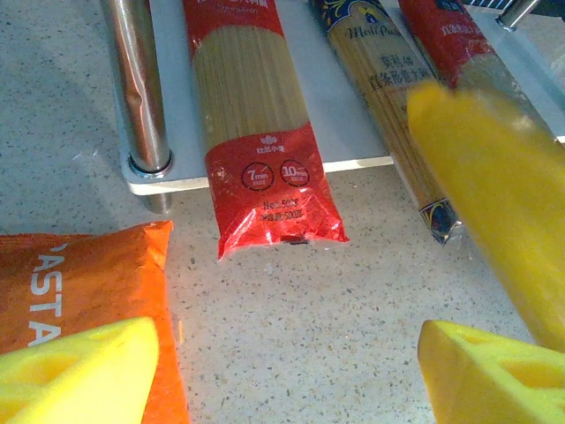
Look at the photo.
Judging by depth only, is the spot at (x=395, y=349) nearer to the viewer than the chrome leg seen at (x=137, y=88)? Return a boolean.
false

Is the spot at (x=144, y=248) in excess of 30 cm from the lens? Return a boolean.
false

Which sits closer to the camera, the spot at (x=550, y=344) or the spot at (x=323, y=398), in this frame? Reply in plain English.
The spot at (x=550, y=344), by the look of it.

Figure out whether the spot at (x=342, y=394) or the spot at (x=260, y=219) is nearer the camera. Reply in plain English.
Looks like the spot at (x=260, y=219).

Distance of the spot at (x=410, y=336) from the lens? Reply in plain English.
About 29.6 cm from the camera.

